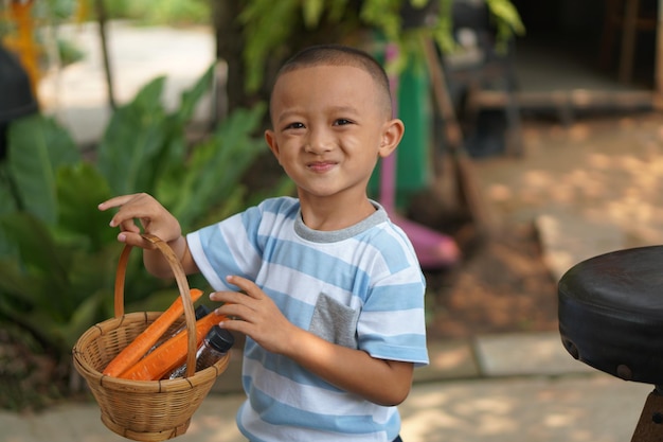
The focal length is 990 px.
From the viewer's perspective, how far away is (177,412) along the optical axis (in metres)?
1.89

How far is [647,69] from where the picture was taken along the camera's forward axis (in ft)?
33.0

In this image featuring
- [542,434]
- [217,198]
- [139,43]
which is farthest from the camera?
[139,43]

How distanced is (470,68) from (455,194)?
162 centimetres

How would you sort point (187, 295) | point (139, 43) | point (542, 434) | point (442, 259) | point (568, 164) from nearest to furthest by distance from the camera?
point (187, 295)
point (542, 434)
point (442, 259)
point (568, 164)
point (139, 43)

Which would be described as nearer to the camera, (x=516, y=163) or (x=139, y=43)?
(x=516, y=163)

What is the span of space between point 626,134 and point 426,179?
223 cm

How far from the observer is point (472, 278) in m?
6.20

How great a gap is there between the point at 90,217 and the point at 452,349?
1972mm

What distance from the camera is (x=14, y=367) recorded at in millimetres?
4559

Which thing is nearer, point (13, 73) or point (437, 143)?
point (13, 73)

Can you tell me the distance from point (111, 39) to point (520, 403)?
12.9 m

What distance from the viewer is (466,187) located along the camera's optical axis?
686 cm

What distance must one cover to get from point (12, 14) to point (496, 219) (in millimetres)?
4009

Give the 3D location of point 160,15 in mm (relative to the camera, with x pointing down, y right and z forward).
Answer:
(-3812, -3174, 18422)

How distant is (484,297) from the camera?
5.97m

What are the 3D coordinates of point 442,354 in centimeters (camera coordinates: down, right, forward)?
(67, 56, 500)

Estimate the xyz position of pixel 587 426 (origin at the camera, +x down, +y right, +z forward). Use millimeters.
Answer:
(846, 1053, 4086)

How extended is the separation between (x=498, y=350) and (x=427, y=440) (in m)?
1.09

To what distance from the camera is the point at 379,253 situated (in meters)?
1.94

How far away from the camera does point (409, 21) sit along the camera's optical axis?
18.0 ft

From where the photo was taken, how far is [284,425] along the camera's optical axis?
79.7 inches

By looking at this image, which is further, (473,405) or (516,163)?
(516,163)
